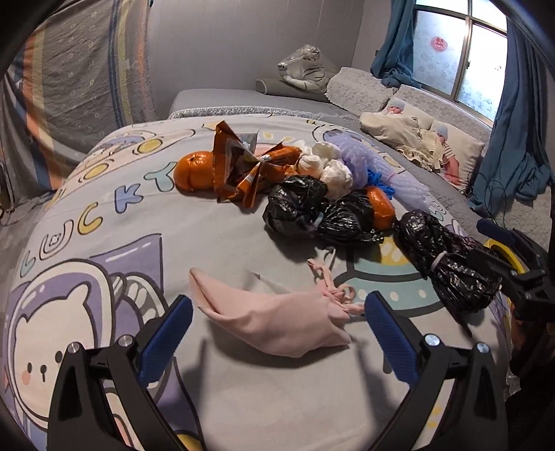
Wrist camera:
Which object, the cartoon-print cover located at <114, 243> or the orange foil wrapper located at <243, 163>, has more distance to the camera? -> the orange foil wrapper
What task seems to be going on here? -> Robot grippers seem to be picking up knotted plastic bags from a covered surface.
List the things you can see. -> Grippers, pink bag, black bags, orange wrappers, white bags, cartoon-print cover, grey sofa, cushions, blue curtains, window
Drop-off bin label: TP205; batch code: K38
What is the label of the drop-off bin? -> The drop-off bin label is TP205.
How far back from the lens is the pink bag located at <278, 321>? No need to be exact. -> 107 millimetres
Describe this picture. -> A two-fingered gripper reaches over a cartoon-print cover toward a knotted pink bag, with a pile of orange, black and white bags behind it, another gripper holding a black bag on the right, and a grey sofa by a window.
